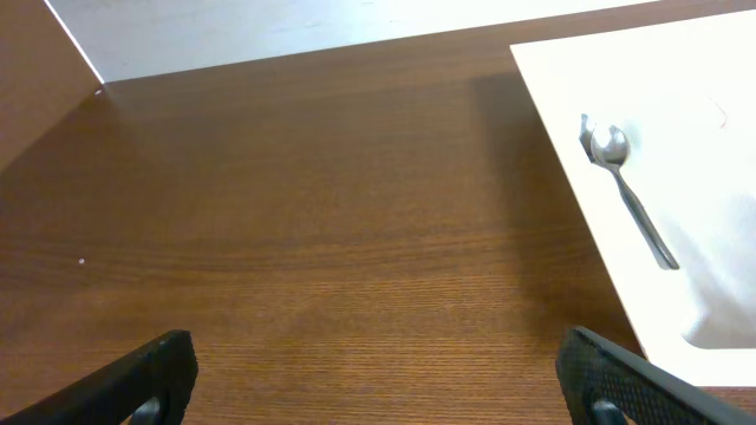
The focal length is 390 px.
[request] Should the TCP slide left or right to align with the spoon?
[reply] right
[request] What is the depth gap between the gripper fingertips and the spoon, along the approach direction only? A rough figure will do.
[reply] ~19 cm
